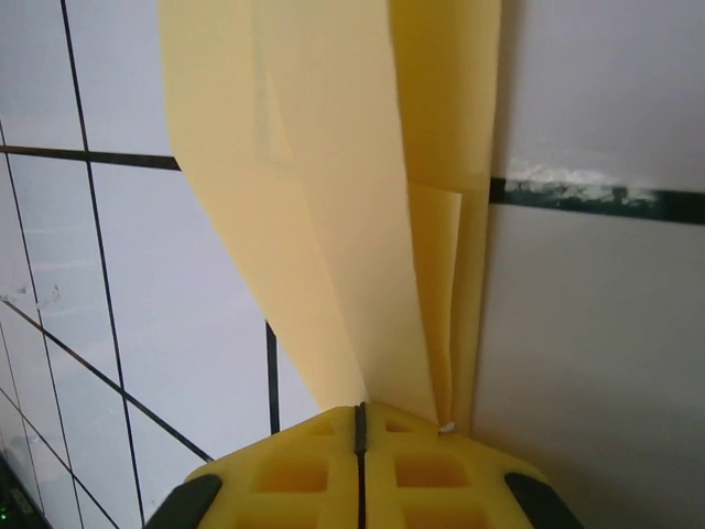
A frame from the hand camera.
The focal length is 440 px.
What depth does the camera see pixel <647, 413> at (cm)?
approximately 6.2 cm
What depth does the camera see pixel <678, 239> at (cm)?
approximately 5.5 cm
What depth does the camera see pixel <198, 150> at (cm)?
approximately 11.4 cm
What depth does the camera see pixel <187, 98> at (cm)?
approximately 11.2 cm
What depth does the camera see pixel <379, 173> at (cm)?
approximately 7.8 cm
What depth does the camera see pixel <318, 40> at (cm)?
approximately 8.1 cm
